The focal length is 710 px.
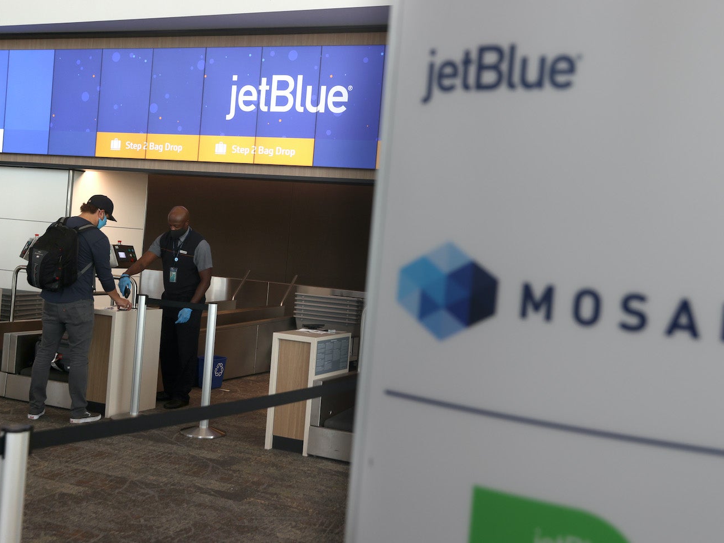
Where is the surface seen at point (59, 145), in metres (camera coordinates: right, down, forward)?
(-3.31, -1.38, 7.87)

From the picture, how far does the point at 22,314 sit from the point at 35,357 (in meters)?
2.08

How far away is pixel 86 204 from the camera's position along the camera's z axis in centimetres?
524

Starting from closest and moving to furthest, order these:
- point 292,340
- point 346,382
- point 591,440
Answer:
point 591,440, point 346,382, point 292,340

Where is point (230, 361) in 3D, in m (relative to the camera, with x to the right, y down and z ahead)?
(-1.38, 0.94, 7.48)

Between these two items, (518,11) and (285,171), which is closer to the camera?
(518,11)

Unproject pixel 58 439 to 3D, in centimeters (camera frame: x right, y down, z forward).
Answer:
(-77, 43, 182)

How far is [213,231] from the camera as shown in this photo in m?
11.9

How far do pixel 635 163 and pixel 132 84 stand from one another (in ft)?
24.1

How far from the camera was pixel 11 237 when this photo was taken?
840 centimetres

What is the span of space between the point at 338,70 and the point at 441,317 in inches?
237

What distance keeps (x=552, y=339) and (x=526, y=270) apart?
0.11 meters

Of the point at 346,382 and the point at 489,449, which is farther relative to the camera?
the point at 346,382

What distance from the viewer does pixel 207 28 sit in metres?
7.21

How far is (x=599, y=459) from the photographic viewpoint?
3.30 feet

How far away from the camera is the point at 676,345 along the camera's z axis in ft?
3.16

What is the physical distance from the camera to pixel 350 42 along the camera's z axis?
6.73 metres

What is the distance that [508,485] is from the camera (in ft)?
3.46

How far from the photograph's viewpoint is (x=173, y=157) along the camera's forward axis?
739 cm

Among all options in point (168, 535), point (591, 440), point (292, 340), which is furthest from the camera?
point (292, 340)

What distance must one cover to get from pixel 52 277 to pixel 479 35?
14.7ft

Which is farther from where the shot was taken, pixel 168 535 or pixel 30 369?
pixel 30 369

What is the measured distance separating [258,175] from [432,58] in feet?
20.3
